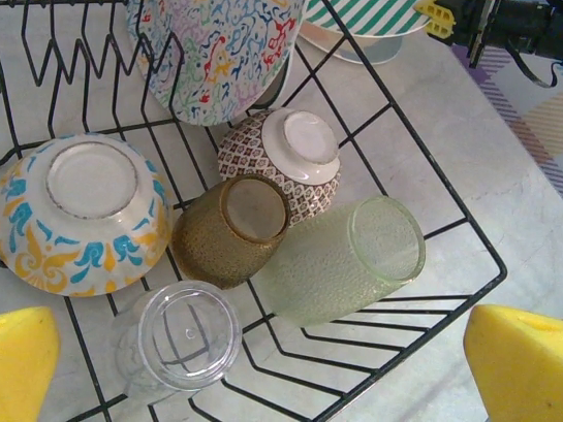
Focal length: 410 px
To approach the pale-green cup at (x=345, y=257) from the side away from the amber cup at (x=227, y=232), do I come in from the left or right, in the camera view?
right

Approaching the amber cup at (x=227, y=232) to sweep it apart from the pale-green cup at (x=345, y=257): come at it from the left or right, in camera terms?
right

